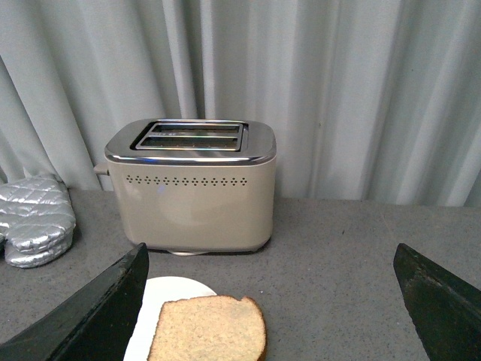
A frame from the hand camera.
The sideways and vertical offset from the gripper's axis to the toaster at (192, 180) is 7.6 centimetres left and 13.5 centimetres down.
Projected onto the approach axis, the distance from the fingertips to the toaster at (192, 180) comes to 28.7 centimetres.
